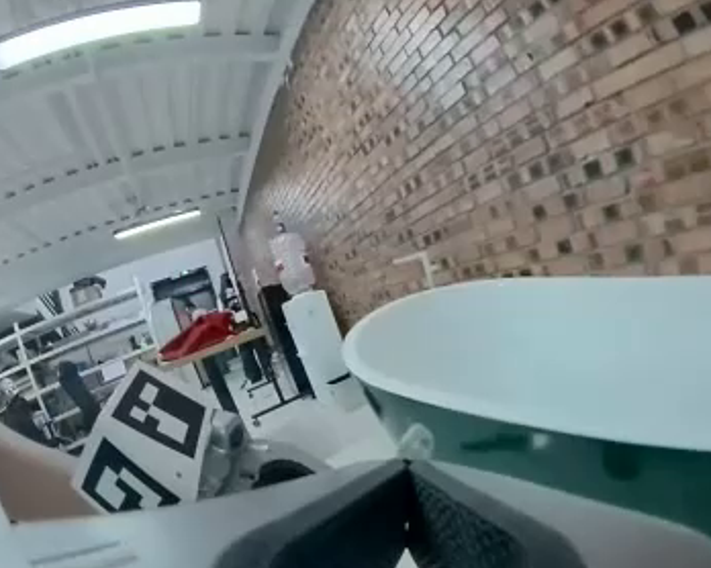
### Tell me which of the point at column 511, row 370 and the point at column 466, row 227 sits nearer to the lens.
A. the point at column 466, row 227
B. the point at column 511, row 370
B.

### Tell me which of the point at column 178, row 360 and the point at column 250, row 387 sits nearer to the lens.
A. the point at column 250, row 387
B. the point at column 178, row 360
B.

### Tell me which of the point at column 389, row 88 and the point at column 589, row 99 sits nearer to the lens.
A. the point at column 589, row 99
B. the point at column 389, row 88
A.

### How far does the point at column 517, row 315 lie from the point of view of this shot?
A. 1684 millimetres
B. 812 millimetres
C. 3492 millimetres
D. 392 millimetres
B.

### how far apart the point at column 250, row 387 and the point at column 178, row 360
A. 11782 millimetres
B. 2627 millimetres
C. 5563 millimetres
B.

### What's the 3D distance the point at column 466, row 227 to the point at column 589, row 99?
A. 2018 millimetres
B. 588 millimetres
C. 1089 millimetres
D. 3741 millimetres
B.

